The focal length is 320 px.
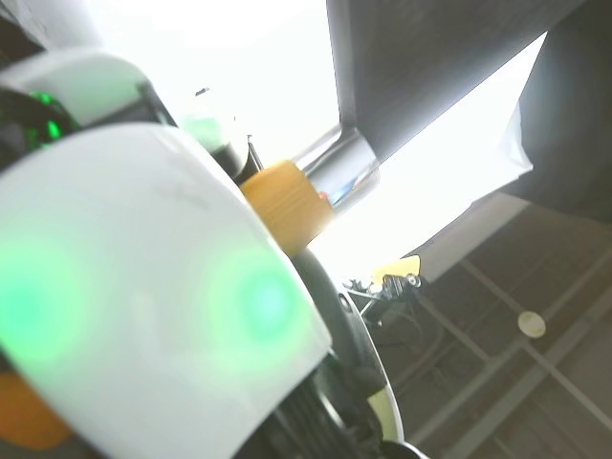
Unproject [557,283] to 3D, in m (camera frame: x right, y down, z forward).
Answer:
(1.848, 0.205, 2.383)

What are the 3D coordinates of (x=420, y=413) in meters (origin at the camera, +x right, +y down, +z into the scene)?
(0.694, 1.068, 2.132)

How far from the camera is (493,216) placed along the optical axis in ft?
7.334

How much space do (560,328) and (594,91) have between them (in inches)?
84.96

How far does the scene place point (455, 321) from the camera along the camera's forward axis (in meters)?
2.324

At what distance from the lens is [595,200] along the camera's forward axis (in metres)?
0.921

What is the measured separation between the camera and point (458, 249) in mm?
2164

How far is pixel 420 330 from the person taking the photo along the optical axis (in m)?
2.368

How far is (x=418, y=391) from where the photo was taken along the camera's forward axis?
86.08 inches

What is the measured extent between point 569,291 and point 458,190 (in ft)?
7.551

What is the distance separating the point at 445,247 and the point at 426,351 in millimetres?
761

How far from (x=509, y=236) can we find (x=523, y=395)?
121.3 cm

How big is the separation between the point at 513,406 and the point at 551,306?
807 mm

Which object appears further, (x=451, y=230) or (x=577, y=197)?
(x=451, y=230)

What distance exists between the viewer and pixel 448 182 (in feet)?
2.296

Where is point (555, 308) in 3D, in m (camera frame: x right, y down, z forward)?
(1.765, 0.384, 2.303)

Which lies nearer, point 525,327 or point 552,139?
point 552,139

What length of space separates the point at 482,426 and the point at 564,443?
511 millimetres

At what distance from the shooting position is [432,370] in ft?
7.289

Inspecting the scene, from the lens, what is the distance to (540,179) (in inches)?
35.00
